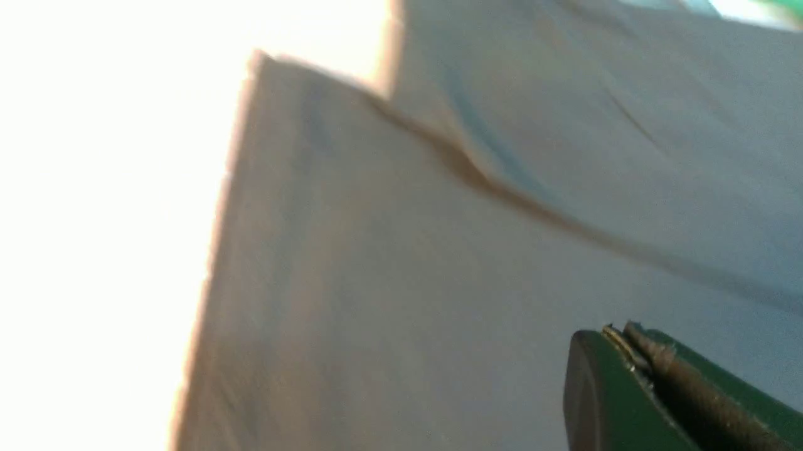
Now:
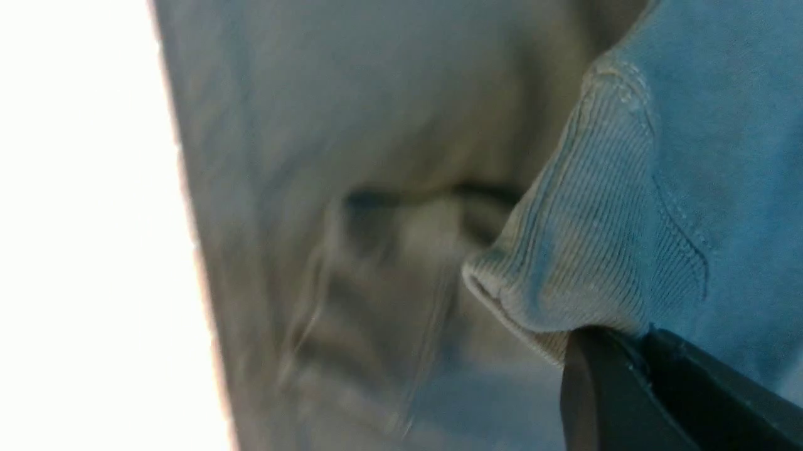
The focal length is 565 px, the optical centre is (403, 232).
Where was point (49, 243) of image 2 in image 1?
[22, 405]
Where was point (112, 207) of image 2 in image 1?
[98, 385]
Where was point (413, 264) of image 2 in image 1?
out of view
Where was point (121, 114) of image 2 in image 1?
[144, 300]
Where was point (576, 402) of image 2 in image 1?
on the gripper
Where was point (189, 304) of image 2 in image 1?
out of view
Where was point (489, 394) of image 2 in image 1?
out of view
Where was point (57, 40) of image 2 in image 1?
[114, 222]
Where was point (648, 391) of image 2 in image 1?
on the gripper
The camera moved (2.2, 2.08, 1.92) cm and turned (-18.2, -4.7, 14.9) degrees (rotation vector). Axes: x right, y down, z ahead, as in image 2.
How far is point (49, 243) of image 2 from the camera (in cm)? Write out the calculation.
In image 1: (22, 405)
Lens distortion: small
Corrected for the turn = (22, 405) rotated by (18.2, 4.7, -14.9) degrees = (136, 294)
Shift in x = 136 − 49 = 87 px
Pixels from centre = 136 − 403 = -267 px
Depth = (focal length × move right − pixels from centre × move ahead) ÷ shift = (565 × 2.2 − (-267) × 1.92) ÷ 87 = (1243 − (-512.64)) ÷ 87 = 1755.64 ÷ 87 = 20.2 cm
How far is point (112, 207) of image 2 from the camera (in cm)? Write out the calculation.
In image 1: (98, 385)
Lens distortion: small
Corrected for the turn = (98, 385) rotated by (18.2, 4.7, -14.9) degrees = (191, 262)
Shift in x = 191 − 112 = 79 px
Pixels from centre = 191 − 403 = -212 px
Depth = (focal length × move right − pixels from centre × move ahead) ÷ shift = (565 × 2.2 − (-212) × 1.92) ÷ 79 = (1243 − (-407.04)) ÷ 79 = 1650.04 ÷ 79 = 20.9 cm
